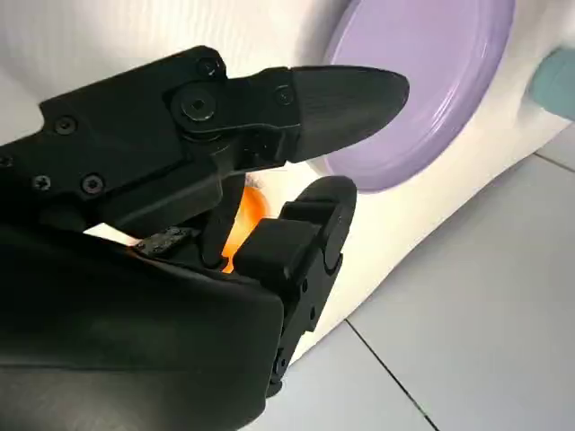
Please determine how far apart the plate at pixel (431, 81) and point (401, 14) are. Give it in cm. Answer in JSON.
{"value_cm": 7.2}

How far into the scene is point (28, 69), counting from the camera? Give it in cm. Answer in JSON.
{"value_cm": 15.7}

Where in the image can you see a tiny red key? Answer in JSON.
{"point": null}

What's the range from the camera to point (384, 154)? Give it in cm. Answer in JSON.
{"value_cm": 31.0}

